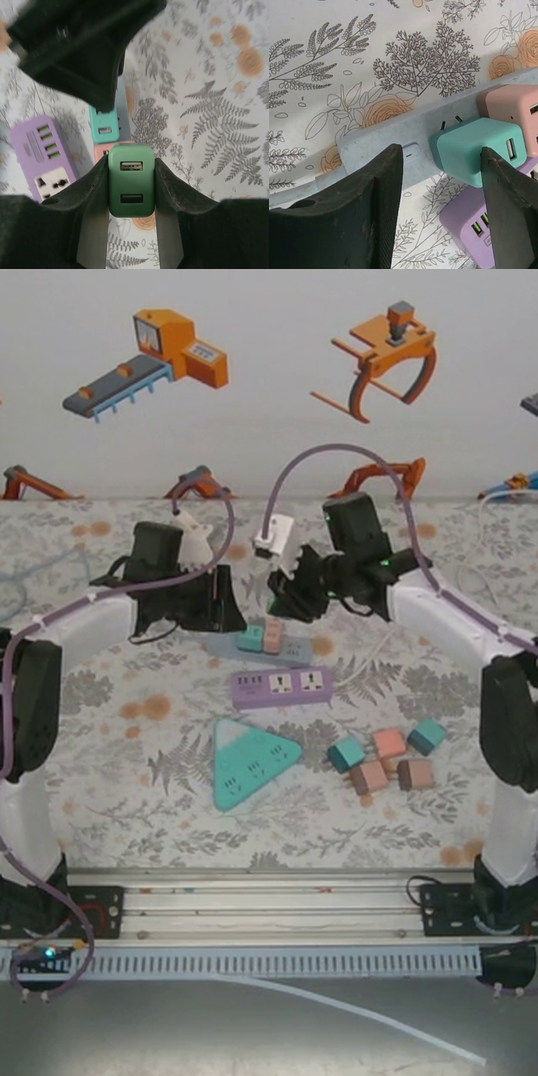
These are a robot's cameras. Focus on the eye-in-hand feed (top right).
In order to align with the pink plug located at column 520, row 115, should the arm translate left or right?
Right.
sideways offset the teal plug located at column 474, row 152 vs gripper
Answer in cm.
Right: 1.7cm.
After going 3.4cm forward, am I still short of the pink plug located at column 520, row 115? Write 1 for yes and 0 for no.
0
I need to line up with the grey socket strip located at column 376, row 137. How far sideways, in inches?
Left: 1.5in.
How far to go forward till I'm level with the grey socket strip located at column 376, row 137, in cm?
Approximately 1.8cm.
